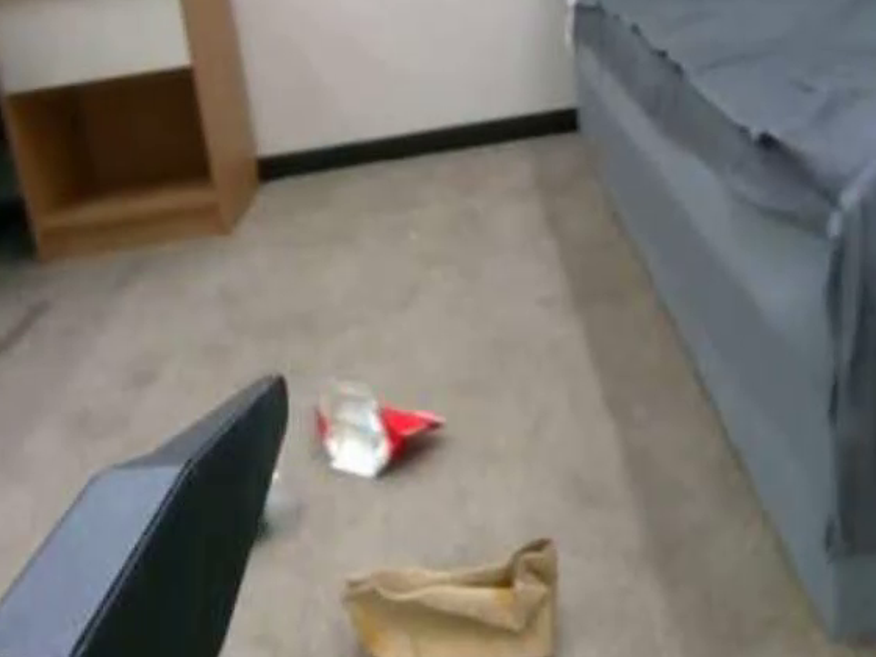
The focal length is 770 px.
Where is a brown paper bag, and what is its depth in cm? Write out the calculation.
Pixel: (457, 609)
Opposite edges: (356, 636), (558, 597)
Span in the image = √((558 - 356)² + (636 - 597)²) = 206 px
True span ≈ 17.4 cm
Distance = focal length × true span / span in the image = 770 × 17.4 / 206 = 65.0 cm
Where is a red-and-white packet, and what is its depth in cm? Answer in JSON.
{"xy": [369, 430], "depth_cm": 89.4}
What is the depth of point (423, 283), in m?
1.32
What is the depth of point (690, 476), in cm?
82.6
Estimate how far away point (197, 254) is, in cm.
158.3
